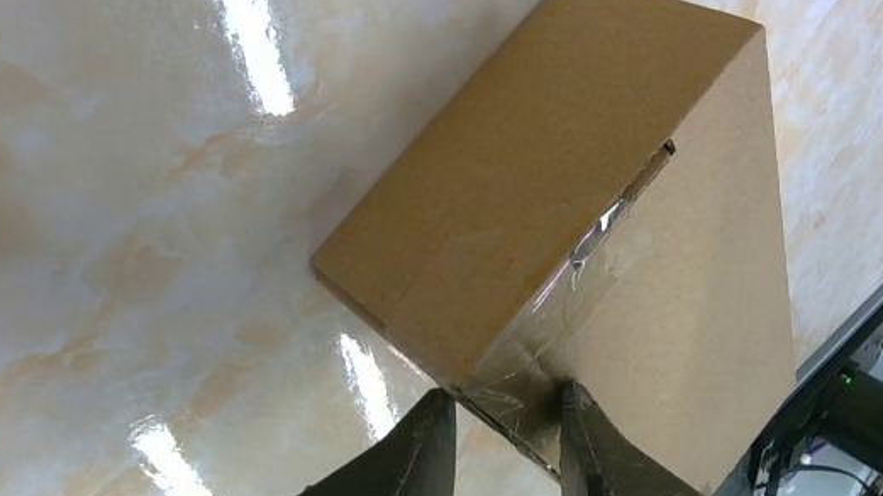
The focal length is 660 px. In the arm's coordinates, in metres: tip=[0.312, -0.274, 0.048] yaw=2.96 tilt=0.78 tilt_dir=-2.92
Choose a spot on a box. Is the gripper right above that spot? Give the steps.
Box: pixel (578, 222)
Going straight down, the gripper lands at: (502, 401)
Error right in the image ~ 0.008 m
Error up in the image ~ 0.045 m
Image right, in the arm's axes = (cos(yaw), sin(yaw)) = (cos(2.96), sin(2.96)) = (-0.984, 0.181)
Image up, in the arm's axes = (-sin(yaw), cos(yaw)) = (-0.181, -0.984)
Move = error right * image right + error up * image up = 0.008 * (-0.984, 0.181) + 0.045 * (-0.181, -0.984) = (-0.016, -0.043) m
Goal = tip + move = (0.312, -0.274) + (-0.016, -0.043) = (0.296, -0.317) m
Distance to move = sqrt((-0.016)**2 + (-0.043)**2) = 0.046 m
Lined up (within 0.02 m)? 0.046 >= 0.02, so no
